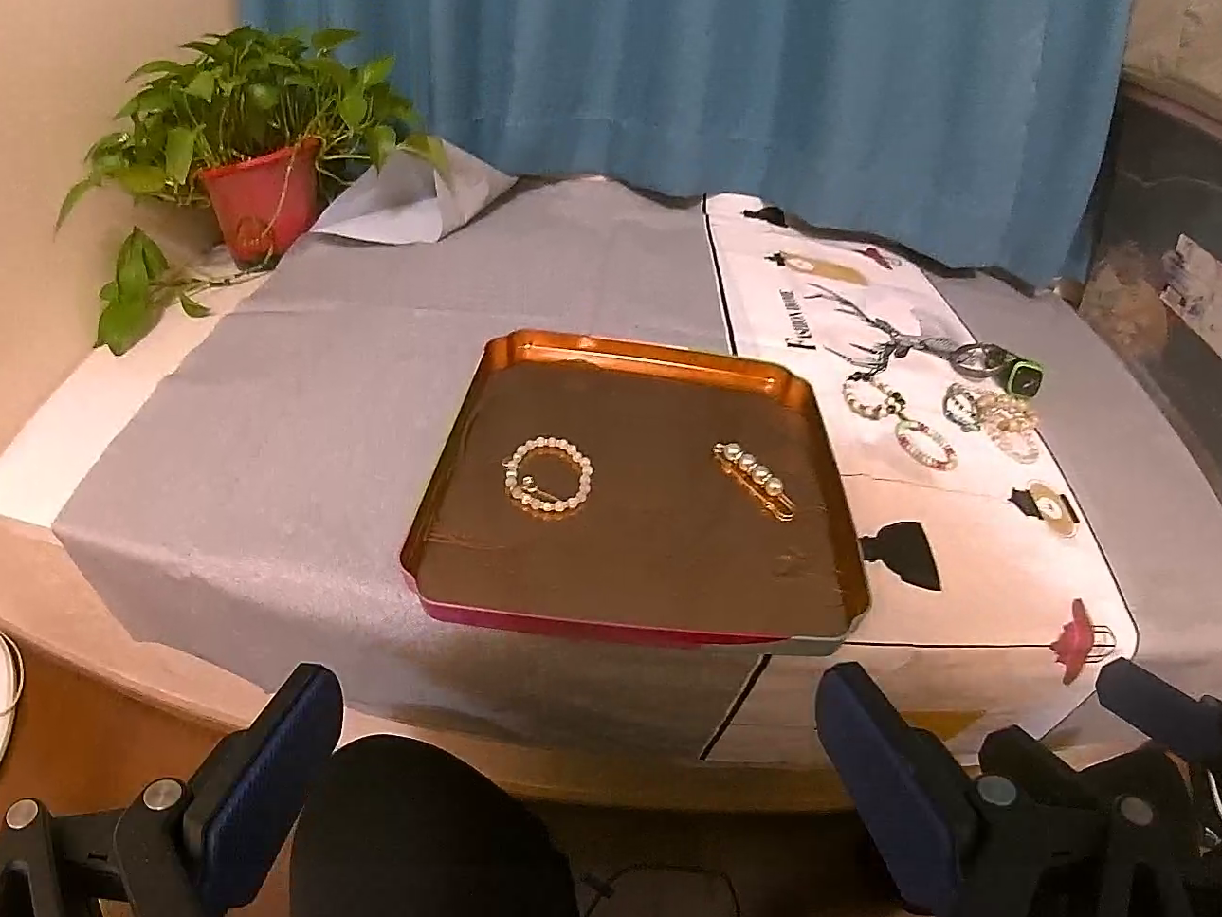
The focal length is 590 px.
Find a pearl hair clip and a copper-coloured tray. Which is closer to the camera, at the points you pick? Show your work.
Pearl hair clip: pixel (756, 478), depth ≈ 36.6 cm
Copper-coloured tray: pixel (479, 416), depth ≈ 40.3 cm
Comparison: 36.6 < 40.3
Closer: pearl hair clip
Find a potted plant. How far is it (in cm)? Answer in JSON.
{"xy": [261, 141], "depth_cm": 49.8}
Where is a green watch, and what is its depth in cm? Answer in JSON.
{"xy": [1024, 375], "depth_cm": 46.2}
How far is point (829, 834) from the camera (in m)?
0.648
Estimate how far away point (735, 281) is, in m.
0.583
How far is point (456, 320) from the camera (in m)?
0.497
